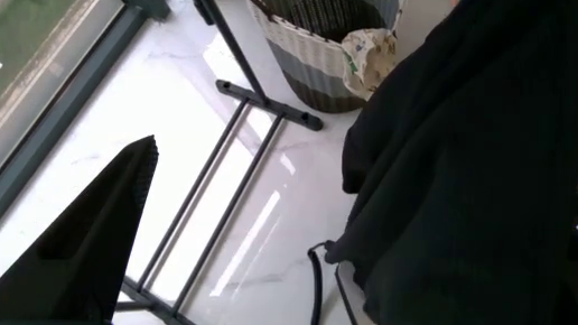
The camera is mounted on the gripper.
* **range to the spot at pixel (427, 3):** 1.29 meters
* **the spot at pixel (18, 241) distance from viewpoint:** 1.23 meters
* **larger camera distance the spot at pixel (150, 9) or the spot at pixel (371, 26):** The spot at pixel (150, 9)
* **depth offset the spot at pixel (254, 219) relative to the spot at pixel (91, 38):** -0.24 meters
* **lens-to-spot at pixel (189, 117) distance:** 1.29 meters
